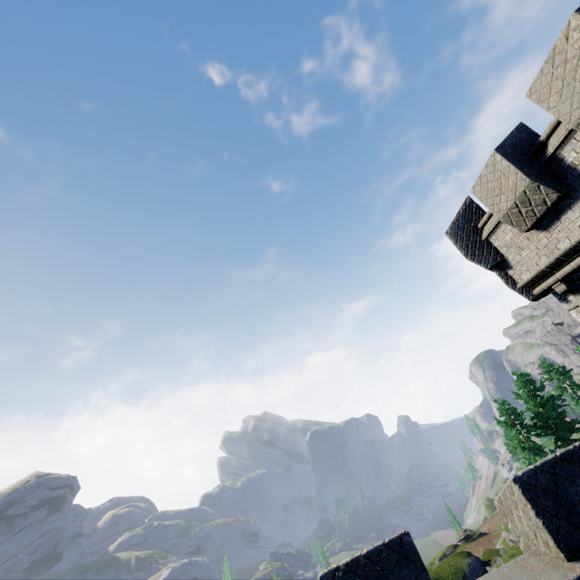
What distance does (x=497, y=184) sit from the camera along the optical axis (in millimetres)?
7277

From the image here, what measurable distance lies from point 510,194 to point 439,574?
132 ft

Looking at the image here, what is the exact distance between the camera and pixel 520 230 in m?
7.39

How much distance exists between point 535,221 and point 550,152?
5.02ft

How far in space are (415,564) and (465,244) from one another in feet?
27.9

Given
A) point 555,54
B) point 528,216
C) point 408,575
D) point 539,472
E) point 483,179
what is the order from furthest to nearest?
point 483,179, point 528,216, point 555,54, point 539,472, point 408,575

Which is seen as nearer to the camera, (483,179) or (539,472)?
(539,472)

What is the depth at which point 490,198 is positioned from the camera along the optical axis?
7.62 metres

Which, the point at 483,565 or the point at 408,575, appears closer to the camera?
the point at 408,575

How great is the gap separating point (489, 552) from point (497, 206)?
4223 cm

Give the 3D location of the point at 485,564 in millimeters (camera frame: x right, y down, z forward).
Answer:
(20424, 28670, 30328)

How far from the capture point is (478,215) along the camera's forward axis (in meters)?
9.09

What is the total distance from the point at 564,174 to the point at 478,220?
284 centimetres

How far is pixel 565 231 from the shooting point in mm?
6680

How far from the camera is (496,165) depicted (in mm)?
7102

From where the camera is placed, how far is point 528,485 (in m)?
4.02

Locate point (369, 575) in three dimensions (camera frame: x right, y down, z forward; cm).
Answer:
(103, 372, 378)

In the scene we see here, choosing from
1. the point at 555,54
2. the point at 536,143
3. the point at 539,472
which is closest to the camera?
the point at 539,472

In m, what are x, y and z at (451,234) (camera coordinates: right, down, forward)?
(5.37, -1.85, 9.63)

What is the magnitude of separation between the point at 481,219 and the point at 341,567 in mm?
9452

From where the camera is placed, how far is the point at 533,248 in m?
7.61

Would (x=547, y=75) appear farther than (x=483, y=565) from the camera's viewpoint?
No

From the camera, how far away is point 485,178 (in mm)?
7527
